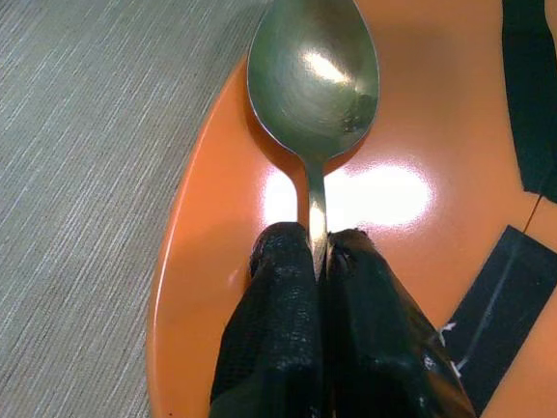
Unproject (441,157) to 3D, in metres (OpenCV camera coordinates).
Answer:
(0.050, -0.016, 0.120)

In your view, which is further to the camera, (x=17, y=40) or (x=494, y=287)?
(x=17, y=40)

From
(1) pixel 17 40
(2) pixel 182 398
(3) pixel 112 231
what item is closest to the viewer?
(2) pixel 182 398

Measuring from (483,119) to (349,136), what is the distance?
46 millimetres

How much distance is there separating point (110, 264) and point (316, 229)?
0.193ft

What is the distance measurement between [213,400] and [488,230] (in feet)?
0.306

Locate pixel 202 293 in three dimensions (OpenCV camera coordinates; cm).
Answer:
(-1.9, 2.1, 9.8)

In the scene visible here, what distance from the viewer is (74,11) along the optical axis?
14.5 centimetres

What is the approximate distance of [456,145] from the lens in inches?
4.79

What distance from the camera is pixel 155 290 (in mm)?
100

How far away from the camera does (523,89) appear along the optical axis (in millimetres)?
128

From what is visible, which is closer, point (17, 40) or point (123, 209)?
point (123, 209)

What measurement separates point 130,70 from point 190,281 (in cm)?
8.2

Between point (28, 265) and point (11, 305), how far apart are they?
11mm

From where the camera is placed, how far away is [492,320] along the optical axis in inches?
4.21

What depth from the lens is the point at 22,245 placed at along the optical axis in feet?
0.377

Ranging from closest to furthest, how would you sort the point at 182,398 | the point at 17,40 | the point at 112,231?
the point at 182,398 → the point at 112,231 → the point at 17,40

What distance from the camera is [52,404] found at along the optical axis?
0.100 m

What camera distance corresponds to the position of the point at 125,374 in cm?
10.2

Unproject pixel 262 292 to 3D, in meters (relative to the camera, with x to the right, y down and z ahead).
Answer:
(-0.003, 0.015, 0.069)

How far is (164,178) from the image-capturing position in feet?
0.397

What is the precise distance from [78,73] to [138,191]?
52mm

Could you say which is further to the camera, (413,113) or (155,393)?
(413,113)
